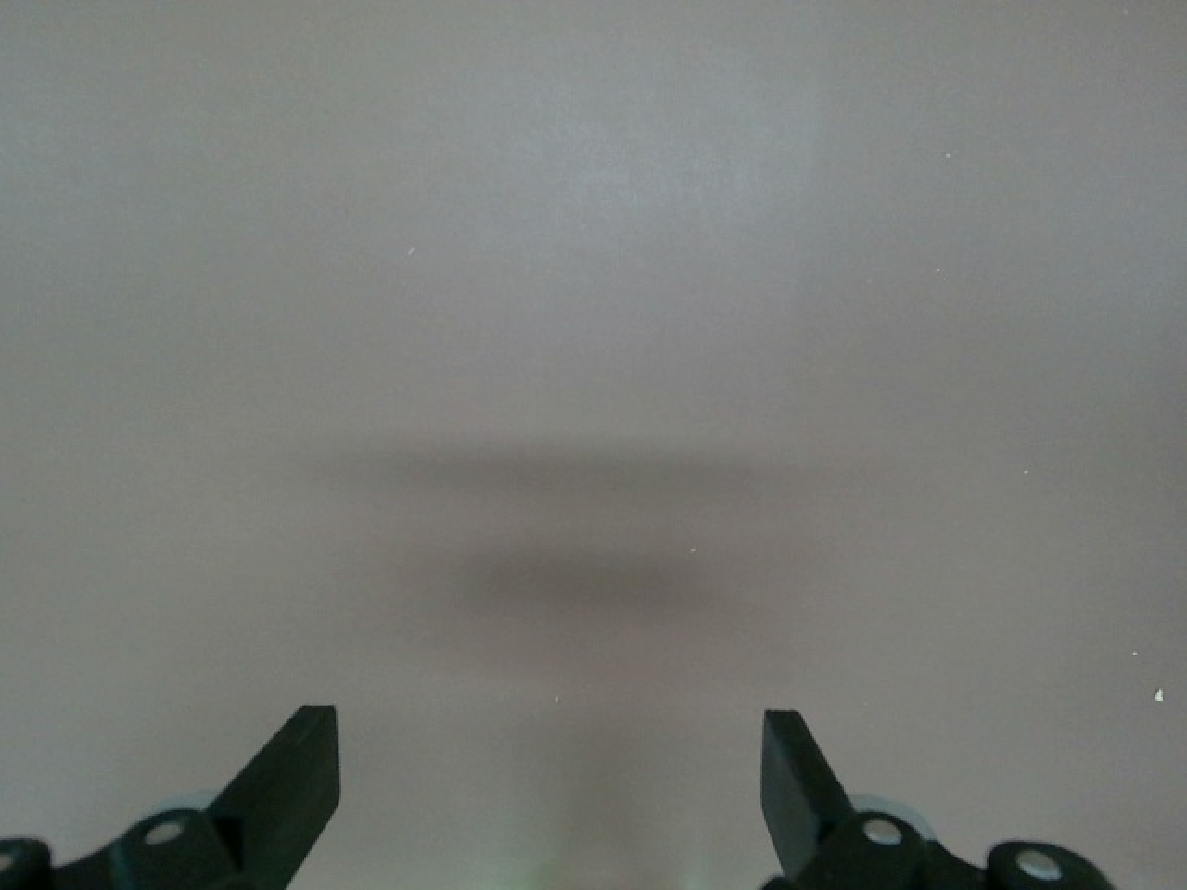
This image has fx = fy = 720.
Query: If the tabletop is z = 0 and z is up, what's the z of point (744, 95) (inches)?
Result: approximately 0.0 in
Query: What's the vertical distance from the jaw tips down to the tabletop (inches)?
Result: approximately 14.4 in
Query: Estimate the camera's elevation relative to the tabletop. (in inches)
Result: approximately 20.2 in
